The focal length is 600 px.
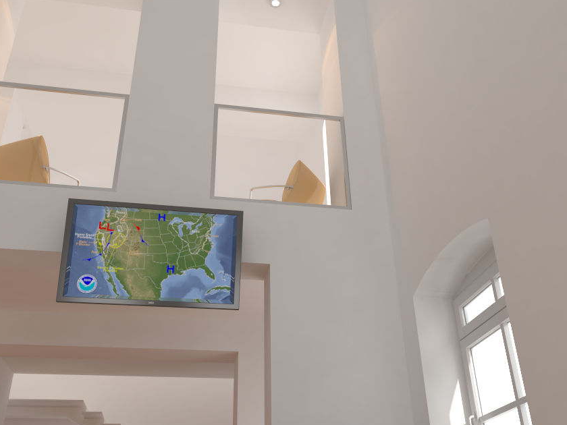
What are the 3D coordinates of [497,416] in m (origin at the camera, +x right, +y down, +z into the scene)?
(1.48, 1.41, 4.09)

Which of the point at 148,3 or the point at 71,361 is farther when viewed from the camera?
the point at 71,361

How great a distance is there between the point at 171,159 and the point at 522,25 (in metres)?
3.16

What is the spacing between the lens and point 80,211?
187 inches

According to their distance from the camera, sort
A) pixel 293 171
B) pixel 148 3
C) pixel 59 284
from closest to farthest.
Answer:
1. pixel 59 284
2. pixel 293 171
3. pixel 148 3

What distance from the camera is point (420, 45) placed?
507 centimetres

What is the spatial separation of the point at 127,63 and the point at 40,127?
3446 millimetres

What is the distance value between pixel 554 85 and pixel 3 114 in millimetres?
4542

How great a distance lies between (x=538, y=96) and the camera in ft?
10.7

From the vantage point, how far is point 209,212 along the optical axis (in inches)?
194

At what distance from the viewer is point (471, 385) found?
4.42 m

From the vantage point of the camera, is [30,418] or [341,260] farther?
[30,418]

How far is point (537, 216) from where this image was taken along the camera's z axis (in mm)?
3184

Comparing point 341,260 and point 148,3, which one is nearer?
point 341,260

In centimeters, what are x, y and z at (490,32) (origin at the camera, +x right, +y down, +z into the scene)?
(134, -117, 387)

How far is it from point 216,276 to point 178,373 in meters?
5.11

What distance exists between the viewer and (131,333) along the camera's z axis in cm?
705

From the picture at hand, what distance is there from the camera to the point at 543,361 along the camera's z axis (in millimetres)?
3029

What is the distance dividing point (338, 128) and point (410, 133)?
1030 millimetres

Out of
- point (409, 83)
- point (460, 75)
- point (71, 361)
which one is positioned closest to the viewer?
point (460, 75)

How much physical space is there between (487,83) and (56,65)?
6.67m

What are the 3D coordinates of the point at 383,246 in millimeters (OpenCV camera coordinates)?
(904, 308, 5377)

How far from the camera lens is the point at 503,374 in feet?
15.2
